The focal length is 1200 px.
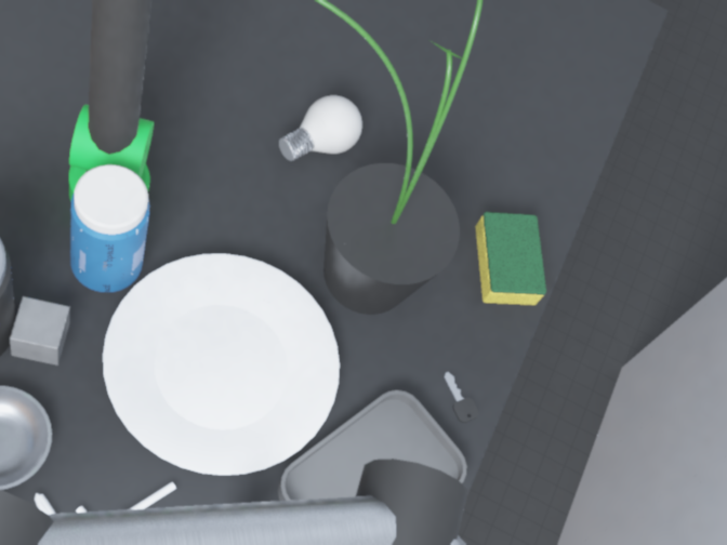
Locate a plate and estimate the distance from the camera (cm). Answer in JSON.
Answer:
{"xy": [221, 363], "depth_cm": 110.7}

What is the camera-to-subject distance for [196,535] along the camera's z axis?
2.033 feet

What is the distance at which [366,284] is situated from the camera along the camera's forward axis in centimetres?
107.9

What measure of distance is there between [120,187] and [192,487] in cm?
27.0

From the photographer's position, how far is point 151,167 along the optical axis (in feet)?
3.88

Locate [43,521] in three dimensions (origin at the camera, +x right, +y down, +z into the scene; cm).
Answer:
(-15.3, 11.9, 57.4)

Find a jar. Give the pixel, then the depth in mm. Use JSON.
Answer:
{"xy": [108, 228], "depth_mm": 1001}

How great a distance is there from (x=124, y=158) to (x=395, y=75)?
28.2 cm

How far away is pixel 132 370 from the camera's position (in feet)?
3.54

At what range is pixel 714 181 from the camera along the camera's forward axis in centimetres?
238.7

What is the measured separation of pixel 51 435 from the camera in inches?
40.41

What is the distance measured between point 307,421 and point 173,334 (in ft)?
0.49

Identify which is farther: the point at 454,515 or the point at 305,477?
the point at 305,477

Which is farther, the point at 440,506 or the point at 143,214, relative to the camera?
the point at 143,214

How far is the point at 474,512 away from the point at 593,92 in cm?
87.4

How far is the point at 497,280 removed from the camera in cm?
117.9

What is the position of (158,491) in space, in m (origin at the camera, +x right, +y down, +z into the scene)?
(-0.178, 0.191, 1.042)

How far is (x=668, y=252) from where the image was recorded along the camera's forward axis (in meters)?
2.29

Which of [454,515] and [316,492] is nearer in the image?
[454,515]

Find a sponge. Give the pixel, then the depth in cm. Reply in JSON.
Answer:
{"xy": [510, 258], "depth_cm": 119.3}
